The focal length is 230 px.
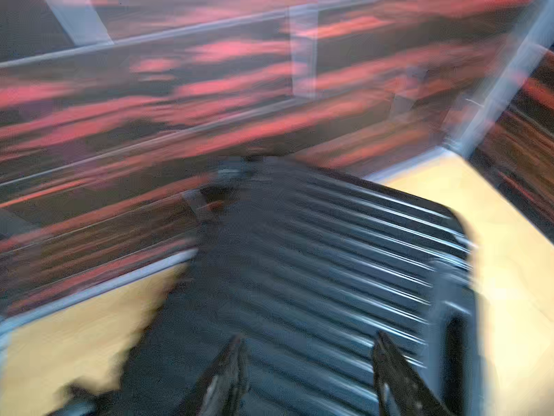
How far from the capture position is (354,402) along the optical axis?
0.645ft

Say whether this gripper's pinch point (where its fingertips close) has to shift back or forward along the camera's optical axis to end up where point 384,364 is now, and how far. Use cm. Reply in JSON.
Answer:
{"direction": "back", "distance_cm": 2.2}

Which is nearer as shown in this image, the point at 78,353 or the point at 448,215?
the point at 448,215

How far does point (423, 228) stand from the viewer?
287mm

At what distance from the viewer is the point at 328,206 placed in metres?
0.311

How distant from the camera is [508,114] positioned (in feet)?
1.649

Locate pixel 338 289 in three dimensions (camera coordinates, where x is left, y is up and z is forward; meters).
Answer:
(-0.069, -0.084, 0.251)

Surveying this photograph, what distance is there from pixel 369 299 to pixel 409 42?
1.233ft

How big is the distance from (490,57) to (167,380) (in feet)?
2.462

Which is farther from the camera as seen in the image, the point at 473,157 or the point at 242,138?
the point at 473,157

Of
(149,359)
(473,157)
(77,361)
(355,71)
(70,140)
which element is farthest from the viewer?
(473,157)

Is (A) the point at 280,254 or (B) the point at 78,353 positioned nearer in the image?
(A) the point at 280,254

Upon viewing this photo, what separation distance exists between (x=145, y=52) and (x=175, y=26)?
39mm

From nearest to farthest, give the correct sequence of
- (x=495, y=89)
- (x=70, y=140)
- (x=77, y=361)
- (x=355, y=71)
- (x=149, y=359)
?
(x=149, y=359) < (x=70, y=140) < (x=355, y=71) < (x=77, y=361) < (x=495, y=89)

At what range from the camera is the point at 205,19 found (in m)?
0.245

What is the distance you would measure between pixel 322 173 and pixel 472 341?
0.256 metres

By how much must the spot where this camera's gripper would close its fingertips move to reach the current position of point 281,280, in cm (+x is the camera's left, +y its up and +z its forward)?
(0.3, -2.6, 16.6)

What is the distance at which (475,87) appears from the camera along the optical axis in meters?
0.512

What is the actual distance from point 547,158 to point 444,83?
28.7 cm

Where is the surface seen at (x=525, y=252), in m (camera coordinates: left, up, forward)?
(-0.562, -0.094, 0.474)

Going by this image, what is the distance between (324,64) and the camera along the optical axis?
1.076ft

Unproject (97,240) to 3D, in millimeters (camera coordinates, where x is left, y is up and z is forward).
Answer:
(300, -51, 423)

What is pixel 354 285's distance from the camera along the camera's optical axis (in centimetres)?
25.2

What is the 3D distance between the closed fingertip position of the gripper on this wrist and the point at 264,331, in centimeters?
15.6

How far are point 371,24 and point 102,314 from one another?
0.656 metres

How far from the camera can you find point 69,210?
0.359m

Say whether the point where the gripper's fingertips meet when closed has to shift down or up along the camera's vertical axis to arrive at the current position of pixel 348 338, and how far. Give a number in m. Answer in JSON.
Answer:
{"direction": "down", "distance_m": 0.070}
